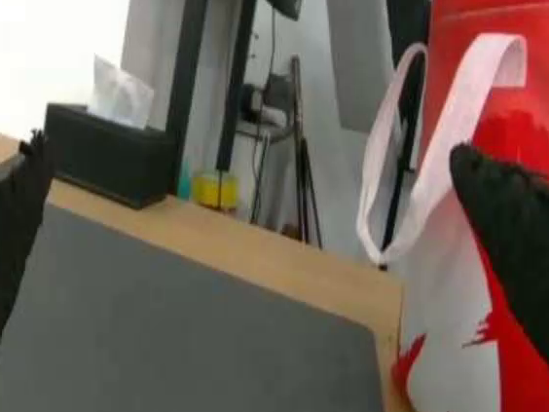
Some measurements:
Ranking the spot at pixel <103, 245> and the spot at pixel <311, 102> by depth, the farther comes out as the spot at pixel <311, 102>.
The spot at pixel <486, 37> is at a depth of 285 mm.
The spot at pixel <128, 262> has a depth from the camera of 587 mm.
